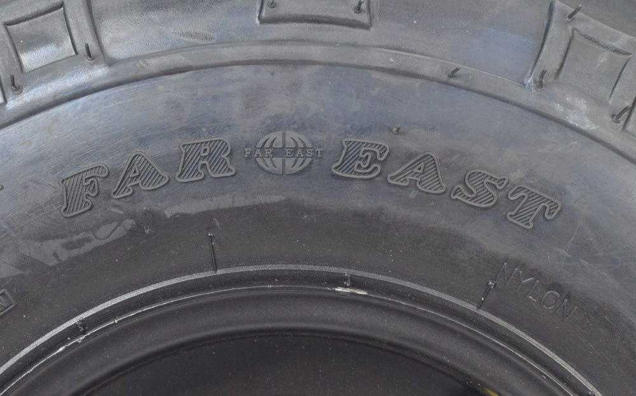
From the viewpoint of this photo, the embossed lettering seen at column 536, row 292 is 40 cm away.
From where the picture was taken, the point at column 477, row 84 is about 39 cm away.
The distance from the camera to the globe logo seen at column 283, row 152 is 39 cm.
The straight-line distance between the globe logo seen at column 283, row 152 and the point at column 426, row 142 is 6 cm.
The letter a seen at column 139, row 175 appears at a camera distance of 39 cm.
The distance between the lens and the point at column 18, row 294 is 39 cm.
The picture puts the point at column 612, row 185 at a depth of 40 cm.
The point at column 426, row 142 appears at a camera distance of 39 cm.
